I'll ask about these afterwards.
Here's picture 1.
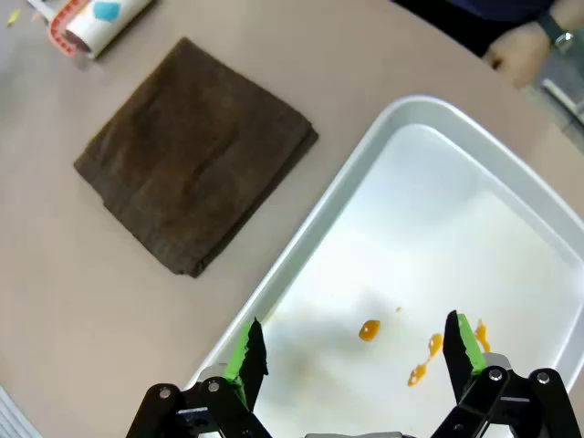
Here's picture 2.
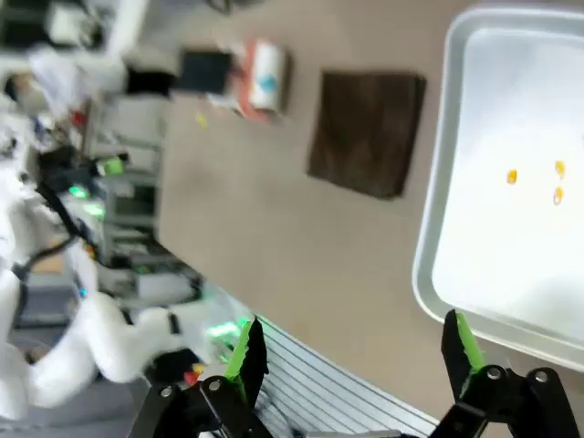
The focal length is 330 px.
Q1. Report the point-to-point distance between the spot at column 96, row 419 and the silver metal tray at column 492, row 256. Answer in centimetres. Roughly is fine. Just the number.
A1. 401

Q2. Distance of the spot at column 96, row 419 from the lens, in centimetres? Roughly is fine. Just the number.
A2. 283

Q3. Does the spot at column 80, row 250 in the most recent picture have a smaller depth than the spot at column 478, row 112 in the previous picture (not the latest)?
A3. no

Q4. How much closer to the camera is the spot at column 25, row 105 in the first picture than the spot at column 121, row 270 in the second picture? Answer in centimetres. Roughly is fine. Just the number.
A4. 179

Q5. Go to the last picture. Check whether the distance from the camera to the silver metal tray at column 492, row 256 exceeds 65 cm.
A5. no

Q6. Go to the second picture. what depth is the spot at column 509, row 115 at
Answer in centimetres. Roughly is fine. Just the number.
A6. 29

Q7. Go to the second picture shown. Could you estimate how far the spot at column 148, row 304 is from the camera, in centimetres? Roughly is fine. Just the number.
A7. 225

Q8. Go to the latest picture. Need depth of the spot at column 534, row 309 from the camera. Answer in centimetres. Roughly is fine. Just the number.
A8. 27

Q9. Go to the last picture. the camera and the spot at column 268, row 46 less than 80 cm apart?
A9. yes

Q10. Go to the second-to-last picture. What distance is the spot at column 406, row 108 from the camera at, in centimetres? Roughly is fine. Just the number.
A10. 25

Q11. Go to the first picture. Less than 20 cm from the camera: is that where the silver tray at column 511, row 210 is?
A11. no

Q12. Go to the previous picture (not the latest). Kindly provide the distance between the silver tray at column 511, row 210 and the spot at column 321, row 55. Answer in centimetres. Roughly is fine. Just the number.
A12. 22

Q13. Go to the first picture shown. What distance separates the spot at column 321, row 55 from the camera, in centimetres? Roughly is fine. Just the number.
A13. 27

